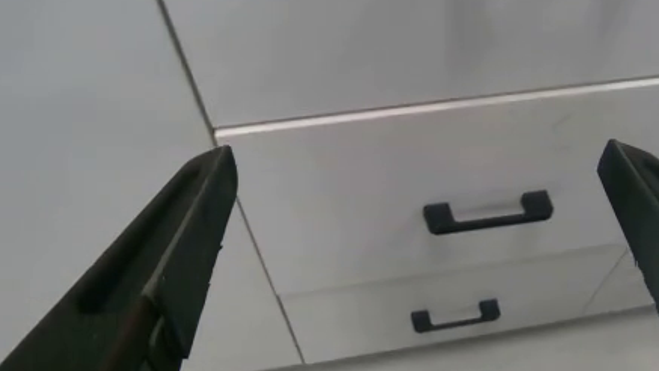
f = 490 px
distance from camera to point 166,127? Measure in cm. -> 30.6 centimeters
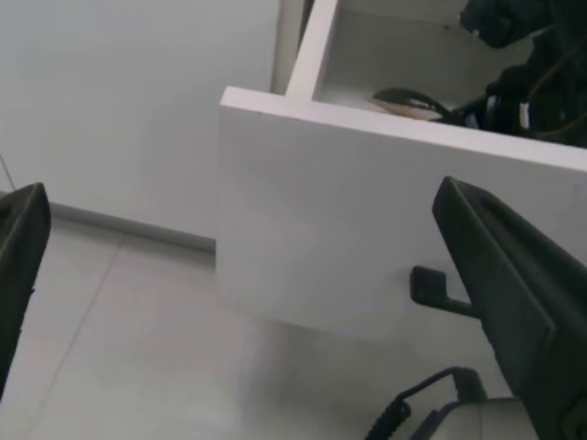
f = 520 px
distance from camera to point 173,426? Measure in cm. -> 68.8 centimeters
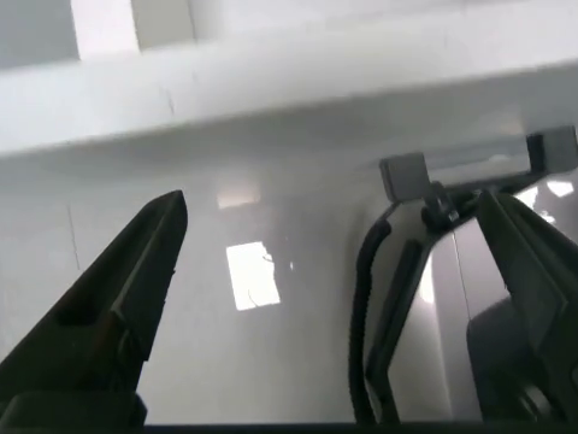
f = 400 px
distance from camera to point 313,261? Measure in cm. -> 68.2 centimeters
